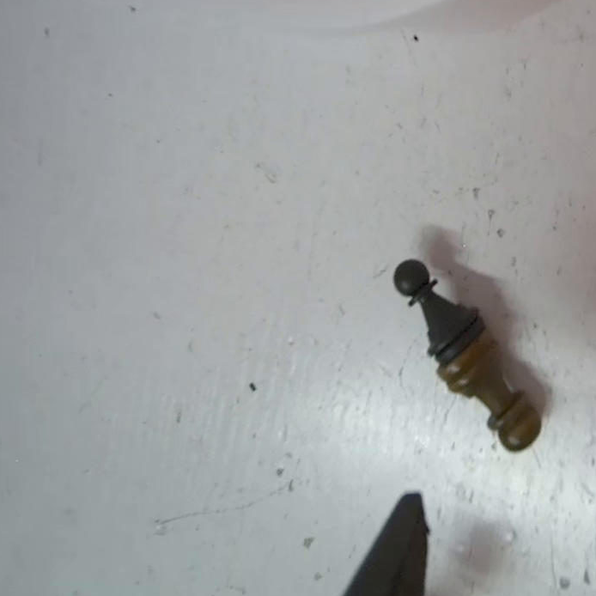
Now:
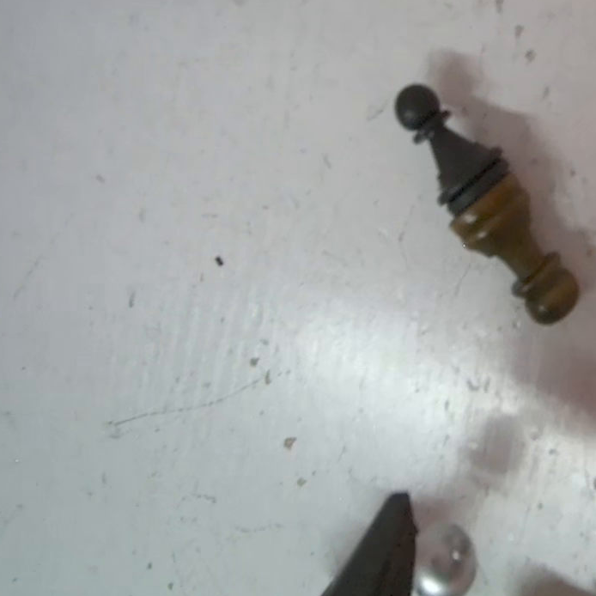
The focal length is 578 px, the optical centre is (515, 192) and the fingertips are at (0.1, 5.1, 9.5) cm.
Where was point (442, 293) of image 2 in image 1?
[434, 418]
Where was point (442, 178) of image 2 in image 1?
[431, 334]
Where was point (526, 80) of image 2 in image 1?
[498, 251]
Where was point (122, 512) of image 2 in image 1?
out of view
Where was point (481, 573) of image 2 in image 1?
out of view
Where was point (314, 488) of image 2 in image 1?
[328, 582]
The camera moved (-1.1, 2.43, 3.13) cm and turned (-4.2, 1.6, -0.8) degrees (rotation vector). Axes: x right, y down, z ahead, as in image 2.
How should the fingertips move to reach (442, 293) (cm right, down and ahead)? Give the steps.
Same point in image 1: (434, 418)
Lens distortion: small, but non-square pixels can throw off triangulation
Estimated depth ≈ 12.8 cm
Right of the camera = (x - centre x) * depth / focal length = (442 - 515) * 12.8 / 578 = -1.6 cm
Down from the camera = (y - centre y) * depth / focal length = (293 - 192) * 12.8 / 578 = 2.2 cm
Offset = (right, down, depth) - fingertips = (-1.6, 2.2, 12.8) - (0.1, 5.1, 9.5) = (-1.7, -2.9, 3.3) cm
Between the fingers? no
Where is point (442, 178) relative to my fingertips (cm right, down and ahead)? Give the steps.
Same point in image 1: (431, 334)
Lens distortion: small, but non-square pixels can throw off triangulation
Estimated depth ≈ 11.1 cm
Right of the camera = (x - centre x) * depth / focal length = (442 - 515) * 11.1 / 578 = -1.4 cm
Down from the camera = (y - centre y) * depth / focal length = (178 - 192) * 11.1 / 578 = -0.3 cm
Offset = (right, down, depth) - fingertips = (-1.4, -0.3, 11.1) - (0.1, 5.1, 9.5) = (-1.5, -5.4, 1.6) cm
Between the fingers? no
